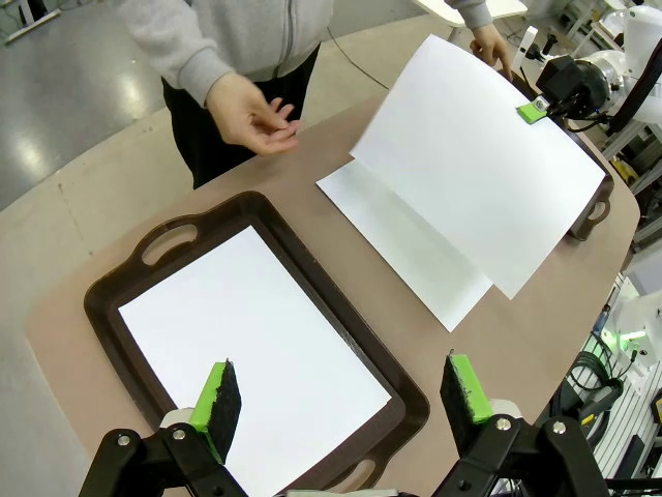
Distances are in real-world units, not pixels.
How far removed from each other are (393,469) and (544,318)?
0.35 meters

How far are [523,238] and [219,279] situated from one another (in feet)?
1.24

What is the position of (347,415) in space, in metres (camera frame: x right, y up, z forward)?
(0.020, -0.203, 0.432)

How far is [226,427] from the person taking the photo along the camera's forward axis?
115mm

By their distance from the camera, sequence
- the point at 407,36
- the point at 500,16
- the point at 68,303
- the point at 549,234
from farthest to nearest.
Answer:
the point at 407,36, the point at 500,16, the point at 68,303, the point at 549,234

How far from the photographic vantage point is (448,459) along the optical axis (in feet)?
1.42

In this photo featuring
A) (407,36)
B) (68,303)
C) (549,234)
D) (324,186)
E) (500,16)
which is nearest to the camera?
(549,234)

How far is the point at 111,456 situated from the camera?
7.8 centimetres

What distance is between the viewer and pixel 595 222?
622 mm

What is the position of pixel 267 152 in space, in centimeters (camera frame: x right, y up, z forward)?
(-8.0, 12.4, 45.6)

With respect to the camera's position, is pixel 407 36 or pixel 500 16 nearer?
pixel 500 16

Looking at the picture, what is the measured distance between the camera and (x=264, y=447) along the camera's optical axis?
397 millimetres

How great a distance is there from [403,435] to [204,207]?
0.41m

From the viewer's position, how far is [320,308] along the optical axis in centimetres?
48.0

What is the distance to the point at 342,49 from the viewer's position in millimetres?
2061

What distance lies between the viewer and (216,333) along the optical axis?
0.44 m

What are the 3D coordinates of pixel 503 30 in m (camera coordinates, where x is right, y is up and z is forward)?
(1.545, 1.979, 2.688)

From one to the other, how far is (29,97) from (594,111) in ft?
8.14

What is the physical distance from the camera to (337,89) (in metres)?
1.92

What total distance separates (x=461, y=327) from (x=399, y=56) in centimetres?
213.3

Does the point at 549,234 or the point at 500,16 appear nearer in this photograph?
the point at 549,234

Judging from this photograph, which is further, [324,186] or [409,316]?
[324,186]

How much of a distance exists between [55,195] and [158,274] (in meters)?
1.37
